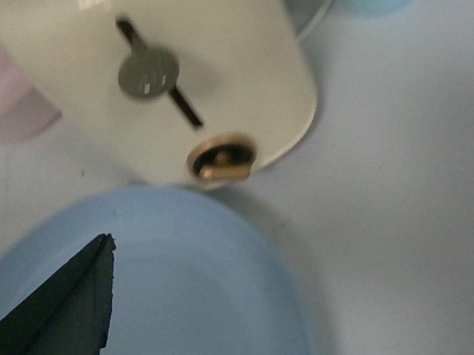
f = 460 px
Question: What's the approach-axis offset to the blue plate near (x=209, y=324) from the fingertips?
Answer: Around 93 millimeters

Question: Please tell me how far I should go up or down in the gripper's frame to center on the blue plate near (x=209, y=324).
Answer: Down by 151 millimeters

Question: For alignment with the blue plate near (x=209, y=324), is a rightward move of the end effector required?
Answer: No

